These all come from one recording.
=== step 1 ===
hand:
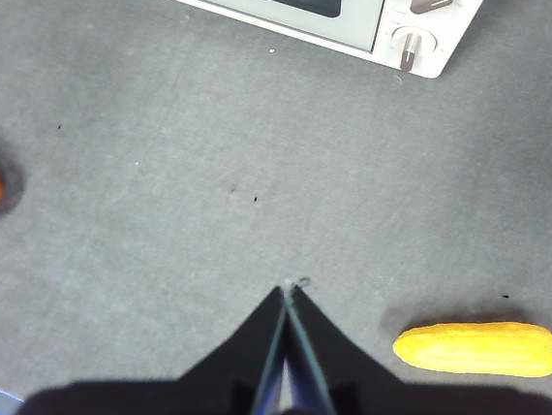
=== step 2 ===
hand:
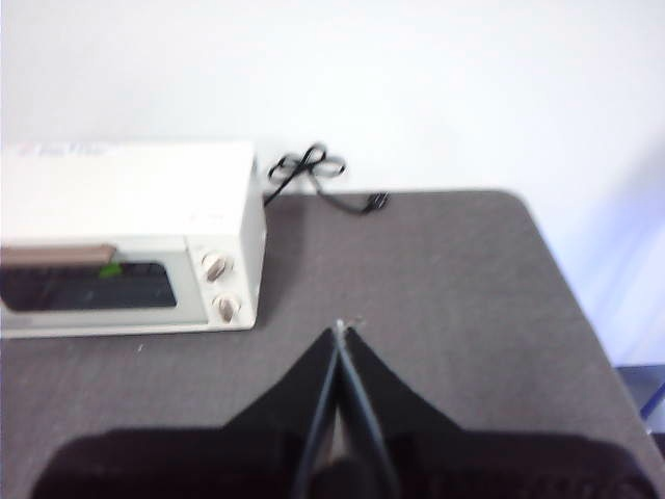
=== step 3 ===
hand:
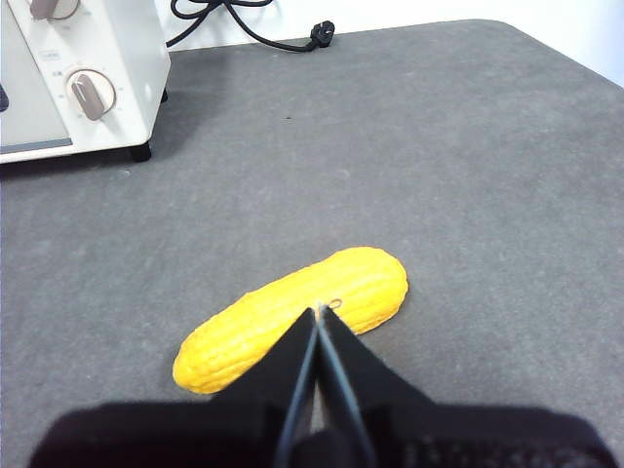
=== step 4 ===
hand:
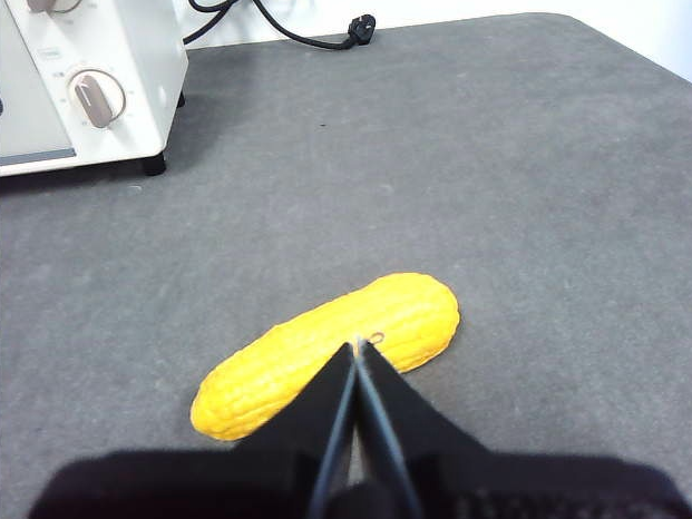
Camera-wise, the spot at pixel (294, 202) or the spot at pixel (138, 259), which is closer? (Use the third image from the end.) the spot at pixel (138, 259)
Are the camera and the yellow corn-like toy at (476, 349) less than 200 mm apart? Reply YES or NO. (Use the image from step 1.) NO
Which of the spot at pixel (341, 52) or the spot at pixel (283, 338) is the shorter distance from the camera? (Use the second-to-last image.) the spot at pixel (283, 338)
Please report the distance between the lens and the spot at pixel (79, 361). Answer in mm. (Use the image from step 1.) 417 mm
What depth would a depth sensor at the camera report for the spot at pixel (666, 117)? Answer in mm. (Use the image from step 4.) 452 mm
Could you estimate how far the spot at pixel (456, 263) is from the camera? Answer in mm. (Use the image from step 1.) 403 mm
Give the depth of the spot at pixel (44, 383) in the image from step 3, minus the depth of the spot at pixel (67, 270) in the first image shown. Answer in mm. -189 mm
